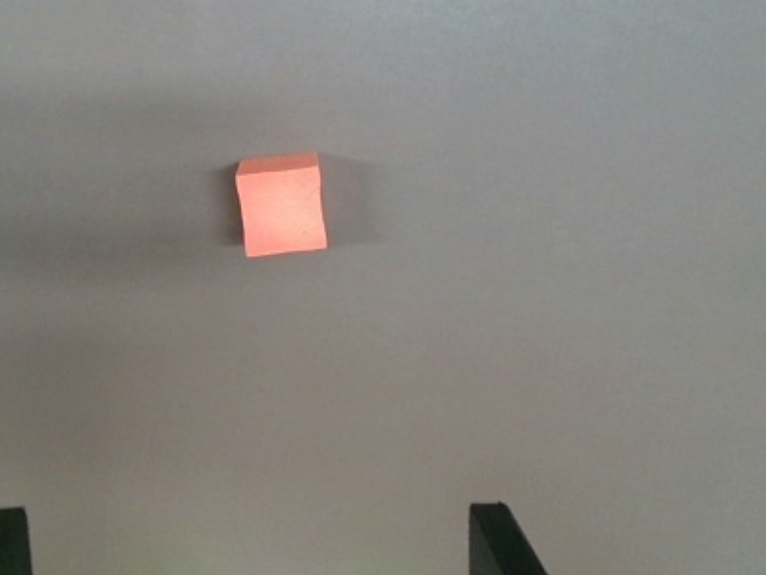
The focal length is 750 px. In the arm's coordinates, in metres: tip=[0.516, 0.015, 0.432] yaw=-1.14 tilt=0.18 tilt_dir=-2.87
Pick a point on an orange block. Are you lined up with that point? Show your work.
Orange block: pixel (280, 188)
Spot straight below the gripper: (294, 169)
Gap right in the image: about -0.010 m
Gap up in the image: about -0.012 m
Image right, in the arm's axes = (cos(yaw), sin(yaw)) = (cos(-1.14), sin(-1.14)) = (0.418, -0.909)
Image up, in the arm's axes = (-sin(yaw), cos(yaw)) = (0.909, 0.418)
Move = gap right * image right + gap up * image up = -0.010 * (0.418, -0.909) + (-0.012) * (0.909, 0.418) = (-0.015, 0.004) m
Goal = tip + move = (0.516, 0.015) + (-0.015, 0.004) = (0.501, 0.019) m
Length of the move = sqrt((-0.015)^2 + 0.004^2) = 0.016 m
Lined up (within 0.02 m)? 0.016 < 0.02, so yes
